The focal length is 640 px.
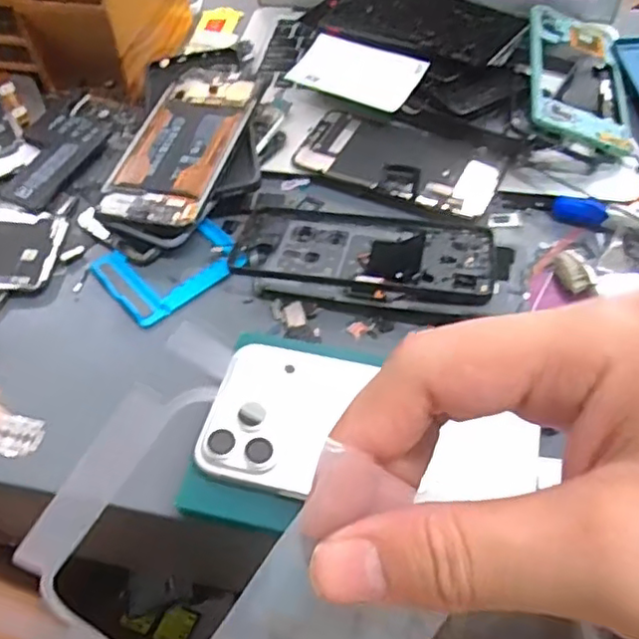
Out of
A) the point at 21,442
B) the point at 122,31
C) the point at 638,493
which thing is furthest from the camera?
the point at 122,31

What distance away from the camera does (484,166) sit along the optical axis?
1.491 ft

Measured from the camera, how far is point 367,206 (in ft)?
1.489

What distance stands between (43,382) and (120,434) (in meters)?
0.057

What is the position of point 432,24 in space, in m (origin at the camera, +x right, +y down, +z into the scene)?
(0.090, -0.234, 0.509)

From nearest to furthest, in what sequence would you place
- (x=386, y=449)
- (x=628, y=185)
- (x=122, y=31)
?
(x=386, y=449) → (x=628, y=185) → (x=122, y=31)

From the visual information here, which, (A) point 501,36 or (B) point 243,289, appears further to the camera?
(A) point 501,36

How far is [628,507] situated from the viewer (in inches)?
4.79

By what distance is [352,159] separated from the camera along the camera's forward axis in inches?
18.52

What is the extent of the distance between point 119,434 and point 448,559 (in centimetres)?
30.0

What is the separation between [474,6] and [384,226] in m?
0.219

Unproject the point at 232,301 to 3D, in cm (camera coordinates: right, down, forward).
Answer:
(-5.5, -1.2, 40.9)

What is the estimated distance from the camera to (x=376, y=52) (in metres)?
0.505

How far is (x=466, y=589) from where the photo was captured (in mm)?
136

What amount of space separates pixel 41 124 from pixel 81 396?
228 mm

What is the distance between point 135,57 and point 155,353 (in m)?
0.263

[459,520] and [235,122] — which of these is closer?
[459,520]

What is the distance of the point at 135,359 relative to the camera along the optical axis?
0.399m

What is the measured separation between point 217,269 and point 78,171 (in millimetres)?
149

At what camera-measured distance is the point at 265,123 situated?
1.601 ft

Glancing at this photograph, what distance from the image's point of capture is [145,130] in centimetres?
46.0

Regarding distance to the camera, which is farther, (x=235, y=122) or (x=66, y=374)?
(x=235, y=122)

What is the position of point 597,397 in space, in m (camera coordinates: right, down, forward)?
(0.058, 0.016, 0.134)
